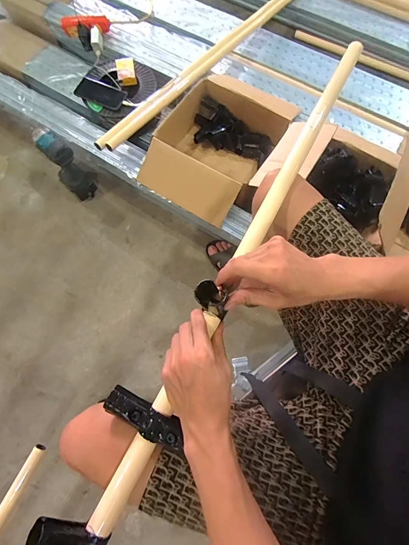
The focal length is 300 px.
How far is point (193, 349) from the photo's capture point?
0.345 m

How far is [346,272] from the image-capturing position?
1.165 feet

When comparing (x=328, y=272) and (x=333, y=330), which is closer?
(x=328, y=272)

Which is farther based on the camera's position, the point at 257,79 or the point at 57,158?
the point at 257,79

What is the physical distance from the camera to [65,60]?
106.3 cm

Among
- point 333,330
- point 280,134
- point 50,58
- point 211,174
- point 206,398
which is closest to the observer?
point 206,398

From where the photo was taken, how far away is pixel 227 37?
107.9cm

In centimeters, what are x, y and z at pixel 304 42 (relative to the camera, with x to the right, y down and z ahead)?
(42.9, -98.9, 122.9)

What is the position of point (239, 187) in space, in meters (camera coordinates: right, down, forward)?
(0.095, -0.230, 0.790)

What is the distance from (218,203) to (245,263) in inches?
20.26

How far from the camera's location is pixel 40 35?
1.113 meters

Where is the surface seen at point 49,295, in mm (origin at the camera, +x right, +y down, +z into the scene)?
(-491, 72, 954)

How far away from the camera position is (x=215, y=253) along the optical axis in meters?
0.952

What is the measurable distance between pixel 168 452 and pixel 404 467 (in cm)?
25.1

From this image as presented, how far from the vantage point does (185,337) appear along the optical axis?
1.210 feet

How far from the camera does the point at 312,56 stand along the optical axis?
1.078m

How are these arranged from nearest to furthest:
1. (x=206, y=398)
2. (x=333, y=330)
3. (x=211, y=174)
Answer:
(x=206, y=398) → (x=333, y=330) → (x=211, y=174)

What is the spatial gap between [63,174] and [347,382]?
0.975 meters

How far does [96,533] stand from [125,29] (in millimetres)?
1458

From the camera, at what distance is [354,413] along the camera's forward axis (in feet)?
1.197

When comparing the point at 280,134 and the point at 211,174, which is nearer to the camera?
the point at 211,174

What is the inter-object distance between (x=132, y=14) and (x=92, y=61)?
10.81 inches

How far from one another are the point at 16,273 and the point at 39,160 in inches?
16.45
